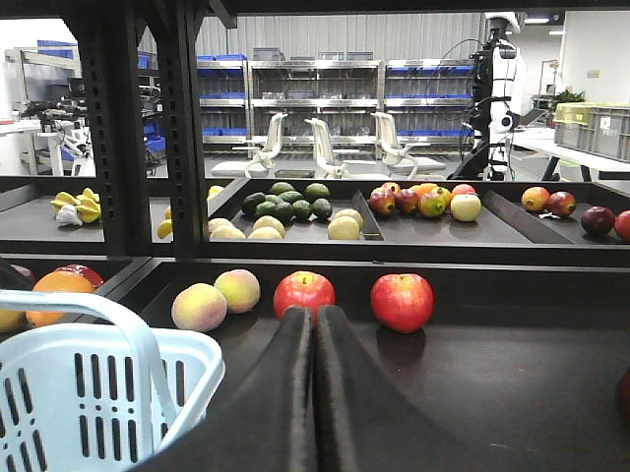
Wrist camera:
In camera coordinates, point (208, 251) has a depth of 37.5 inches.
The z-distance from the camera to point (378, 239) is 42.7 inches.
In this image, the depth of point (214, 293) is roughly 29.3 inches.
Relative to the camera, point (94, 237) is deeper than point (248, 364) by 22.2 inches.
The estimated distance from point (543, 354) to point (255, 227) is 25.5 inches.
Measured from the camera, point (255, 227) is 44.0 inches away.
Point (543, 354) lies at roughly 27.2 inches from the camera.
